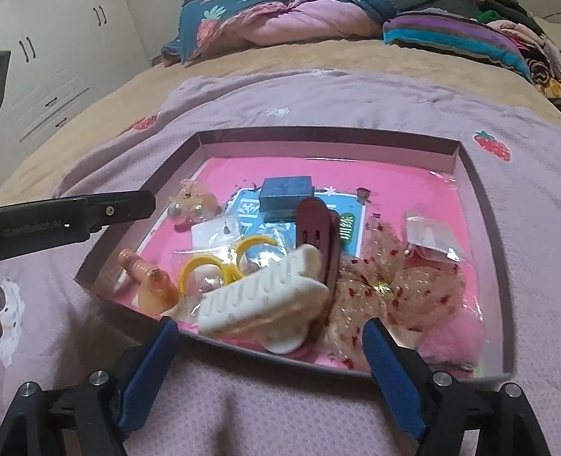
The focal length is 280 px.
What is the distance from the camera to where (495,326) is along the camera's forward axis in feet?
0.394

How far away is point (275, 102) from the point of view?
16.54 inches

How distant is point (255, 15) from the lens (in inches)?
35.47

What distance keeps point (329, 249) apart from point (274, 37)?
115.2 cm

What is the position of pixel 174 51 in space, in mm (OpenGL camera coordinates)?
(-550, 961, -1184)

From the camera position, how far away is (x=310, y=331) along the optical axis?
5.39 inches

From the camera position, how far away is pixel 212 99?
491 mm

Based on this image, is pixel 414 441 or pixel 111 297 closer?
pixel 414 441

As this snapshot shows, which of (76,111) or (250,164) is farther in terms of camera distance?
(76,111)

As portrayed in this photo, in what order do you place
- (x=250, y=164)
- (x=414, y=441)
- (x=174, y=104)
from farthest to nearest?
(x=174, y=104) → (x=250, y=164) → (x=414, y=441)

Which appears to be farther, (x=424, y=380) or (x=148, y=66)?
(x=148, y=66)

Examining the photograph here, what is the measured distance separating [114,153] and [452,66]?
2.899ft

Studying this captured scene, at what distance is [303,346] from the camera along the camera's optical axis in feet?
0.442

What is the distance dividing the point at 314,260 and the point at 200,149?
25.0 cm

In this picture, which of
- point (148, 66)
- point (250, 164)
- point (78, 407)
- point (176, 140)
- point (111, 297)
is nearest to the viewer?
point (78, 407)

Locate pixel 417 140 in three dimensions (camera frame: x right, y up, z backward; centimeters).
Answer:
(13.8, 9.0, -24.7)

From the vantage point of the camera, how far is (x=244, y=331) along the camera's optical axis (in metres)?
0.134

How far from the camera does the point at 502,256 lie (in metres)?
0.136

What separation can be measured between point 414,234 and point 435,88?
441 mm

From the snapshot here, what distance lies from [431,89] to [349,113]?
0.721 feet

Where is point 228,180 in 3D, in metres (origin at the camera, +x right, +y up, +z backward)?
(-0.056, 0.051, -0.292)

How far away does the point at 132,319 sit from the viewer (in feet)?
0.579

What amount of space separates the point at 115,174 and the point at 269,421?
37.4 cm
